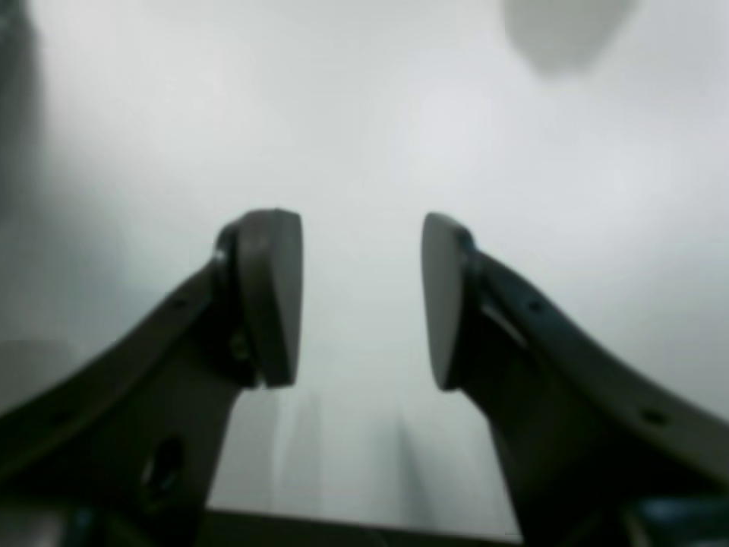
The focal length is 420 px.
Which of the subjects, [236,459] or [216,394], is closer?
[216,394]

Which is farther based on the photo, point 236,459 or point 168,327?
point 236,459

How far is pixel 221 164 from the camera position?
19.4 cm

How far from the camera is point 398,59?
0.221m

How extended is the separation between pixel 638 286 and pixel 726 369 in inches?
3.05

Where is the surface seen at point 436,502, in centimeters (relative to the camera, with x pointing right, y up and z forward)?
(3.5, -11.1, 20.2)

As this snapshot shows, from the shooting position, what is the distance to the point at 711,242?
254 millimetres

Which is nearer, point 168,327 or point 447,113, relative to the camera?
point 168,327

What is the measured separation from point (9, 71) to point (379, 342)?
0.662ft

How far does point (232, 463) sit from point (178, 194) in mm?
122

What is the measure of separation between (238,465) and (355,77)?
0.640 ft

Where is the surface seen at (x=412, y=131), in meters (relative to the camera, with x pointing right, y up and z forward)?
(0.025, 0.075, 0.219)

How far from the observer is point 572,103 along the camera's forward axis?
243 mm

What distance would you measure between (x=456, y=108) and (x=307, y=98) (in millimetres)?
80

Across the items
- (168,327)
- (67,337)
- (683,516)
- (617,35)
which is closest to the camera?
(683,516)

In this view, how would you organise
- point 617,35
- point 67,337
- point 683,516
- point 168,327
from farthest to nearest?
point 617,35
point 67,337
point 168,327
point 683,516

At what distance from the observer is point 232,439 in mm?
183

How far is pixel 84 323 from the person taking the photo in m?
0.174

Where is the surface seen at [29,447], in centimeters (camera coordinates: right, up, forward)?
(-3.9, -2.0, 4.7)

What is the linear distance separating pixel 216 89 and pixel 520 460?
0.650ft

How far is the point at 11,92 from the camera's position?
0.572 ft

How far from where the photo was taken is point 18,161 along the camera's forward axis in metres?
0.173

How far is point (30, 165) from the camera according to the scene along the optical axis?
174 mm
